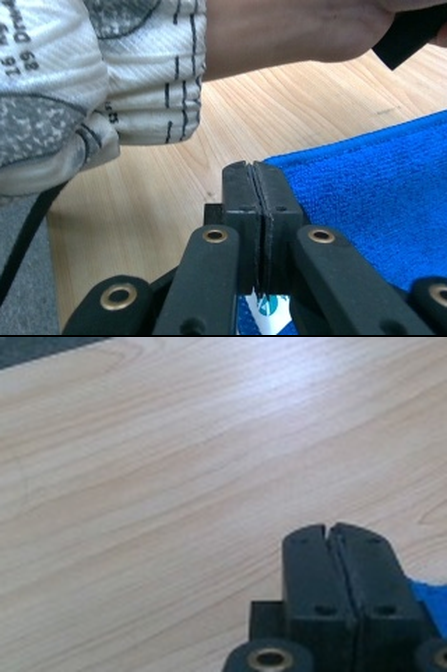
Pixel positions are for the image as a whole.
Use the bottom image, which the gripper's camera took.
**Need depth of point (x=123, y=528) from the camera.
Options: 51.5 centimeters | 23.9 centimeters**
23.9 centimeters

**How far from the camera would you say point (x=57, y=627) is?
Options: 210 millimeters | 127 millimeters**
210 millimeters

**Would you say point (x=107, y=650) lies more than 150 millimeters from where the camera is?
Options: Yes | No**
Yes

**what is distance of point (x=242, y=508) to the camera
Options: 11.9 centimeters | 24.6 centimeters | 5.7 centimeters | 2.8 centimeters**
24.6 centimeters

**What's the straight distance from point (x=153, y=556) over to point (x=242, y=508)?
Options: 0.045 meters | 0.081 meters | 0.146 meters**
0.045 meters

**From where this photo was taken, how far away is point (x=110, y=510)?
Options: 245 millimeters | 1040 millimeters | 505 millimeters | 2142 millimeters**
245 millimeters

